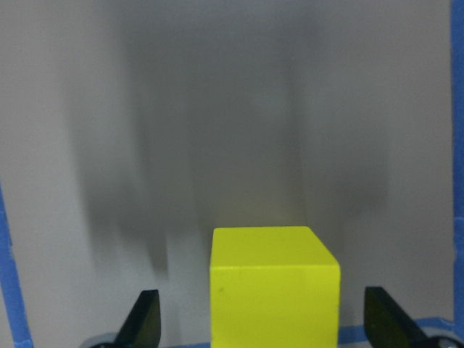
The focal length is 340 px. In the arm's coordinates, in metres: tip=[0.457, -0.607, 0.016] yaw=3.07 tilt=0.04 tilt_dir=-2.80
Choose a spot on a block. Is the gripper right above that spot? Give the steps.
Block: at (274, 280)
Where the gripper would land: (260, 295)
Error right in the image ≈ 0.003 m
Error up in the image ≈ 0.020 m
Image right, in the arm's axes = (cos(yaw), sin(yaw)) = (cos(3.07), sin(3.07)) = (-0.997, 0.072)
Image up, in the arm's axes = (-sin(yaw), cos(yaw)) = (-0.072, -0.997)
Move = error right * image right + error up * image up = 0.003 * (-0.997, 0.072) + 0.020 * (-0.072, -0.997) = (-0.004, -0.020) m
Goal = tip + move = (0.457, -0.607) + (-0.004, -0.020) = (0.453, -0.627) m
Length of the move = sqrt((-0.004)^2 + (-0.020)^2) = 0.02040 m
Lined up (within 0.02 m)? 0.02040 >= 0.02, so no
